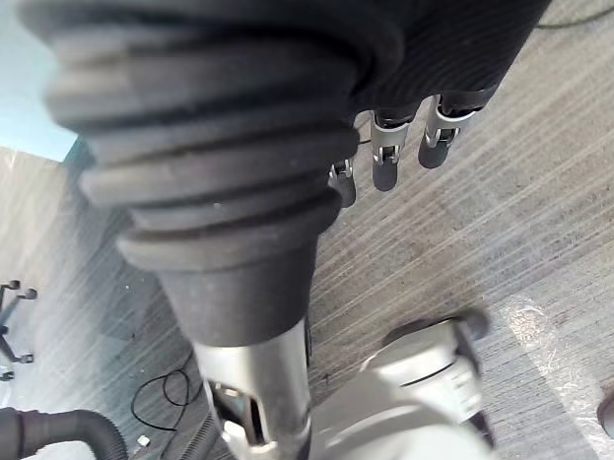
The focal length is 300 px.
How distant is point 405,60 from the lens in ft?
0.268

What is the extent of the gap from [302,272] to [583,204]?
623mm

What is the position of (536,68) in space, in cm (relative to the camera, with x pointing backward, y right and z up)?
(-55.4, 41.5, 29.2)

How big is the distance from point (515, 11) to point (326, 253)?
0.625 meters

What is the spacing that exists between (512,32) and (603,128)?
60.6 cm

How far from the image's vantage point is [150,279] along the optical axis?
98.8 cm

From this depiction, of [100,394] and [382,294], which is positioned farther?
[100,394]

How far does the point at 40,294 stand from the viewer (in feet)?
4.346

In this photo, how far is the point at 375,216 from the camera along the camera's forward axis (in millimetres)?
649

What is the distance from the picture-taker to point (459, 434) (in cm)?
23.2

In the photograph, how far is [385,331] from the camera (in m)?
0.598

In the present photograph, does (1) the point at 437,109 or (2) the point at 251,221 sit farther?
(1) the point at 437,109

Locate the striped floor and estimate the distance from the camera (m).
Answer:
(546, 192), 0.515 m

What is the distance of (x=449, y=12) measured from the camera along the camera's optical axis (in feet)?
0.231

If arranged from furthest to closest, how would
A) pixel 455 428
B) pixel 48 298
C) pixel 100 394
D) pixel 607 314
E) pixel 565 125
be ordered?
pixel 48 298 > pixel 100 394 > pixel 565 125 > pixel 607 314 > pixel 455 428

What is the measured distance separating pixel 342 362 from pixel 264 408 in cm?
62.2

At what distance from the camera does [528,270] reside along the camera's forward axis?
1.670ft

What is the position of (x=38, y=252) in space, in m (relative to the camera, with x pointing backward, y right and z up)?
(-1.397, -1.285, -0.109)
